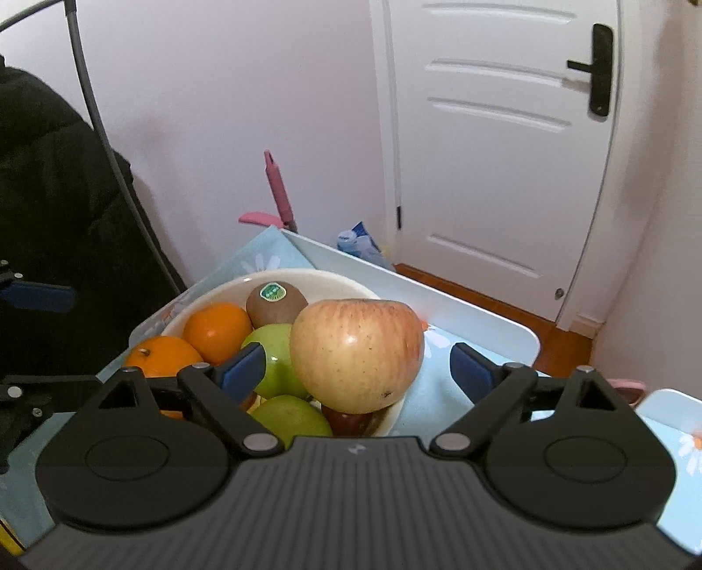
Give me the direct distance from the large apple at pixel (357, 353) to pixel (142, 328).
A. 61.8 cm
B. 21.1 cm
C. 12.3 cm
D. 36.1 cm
B
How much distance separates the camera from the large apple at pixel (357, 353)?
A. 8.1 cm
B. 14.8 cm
B
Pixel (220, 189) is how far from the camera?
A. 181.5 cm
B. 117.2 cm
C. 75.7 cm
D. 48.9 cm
C
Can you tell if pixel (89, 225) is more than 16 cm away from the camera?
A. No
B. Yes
B
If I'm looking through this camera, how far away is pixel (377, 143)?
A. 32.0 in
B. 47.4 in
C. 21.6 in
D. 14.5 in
B
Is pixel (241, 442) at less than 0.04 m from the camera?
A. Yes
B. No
B
